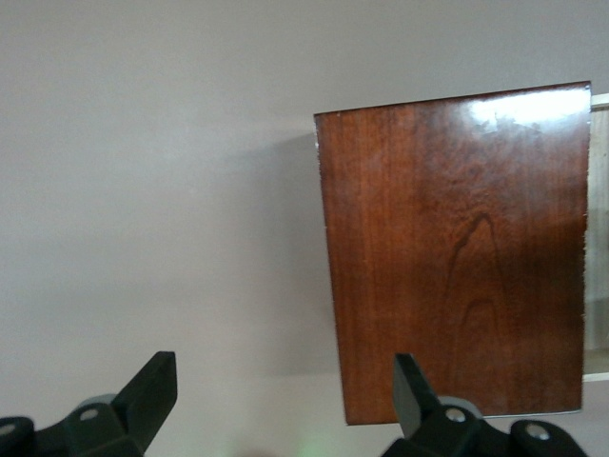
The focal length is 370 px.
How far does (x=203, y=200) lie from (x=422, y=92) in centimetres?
37.8

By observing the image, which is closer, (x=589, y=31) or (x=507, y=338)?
(x=507, y=338)

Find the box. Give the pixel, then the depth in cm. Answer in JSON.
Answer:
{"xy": [457, 248], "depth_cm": 37.2}

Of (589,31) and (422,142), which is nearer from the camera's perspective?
(422,142)

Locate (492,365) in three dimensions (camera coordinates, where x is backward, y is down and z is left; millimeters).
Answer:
(-394, 142, -199)

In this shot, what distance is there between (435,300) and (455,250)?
0.183ft

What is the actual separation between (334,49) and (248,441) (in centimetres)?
68.8

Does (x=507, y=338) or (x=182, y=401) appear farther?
(x=182, y=401)

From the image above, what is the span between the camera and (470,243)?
371mm

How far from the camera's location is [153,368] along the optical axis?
0.14m

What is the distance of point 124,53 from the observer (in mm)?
563

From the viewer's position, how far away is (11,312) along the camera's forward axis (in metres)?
0.66

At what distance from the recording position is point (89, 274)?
2.091 feet

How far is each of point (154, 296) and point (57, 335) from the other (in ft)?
0.68

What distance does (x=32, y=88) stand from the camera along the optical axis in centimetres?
58.3

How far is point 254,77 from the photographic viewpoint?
55.8 cm

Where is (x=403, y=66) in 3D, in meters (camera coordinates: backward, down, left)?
(-0.541, -0.245, -0.142)

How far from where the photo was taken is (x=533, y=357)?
389 mm
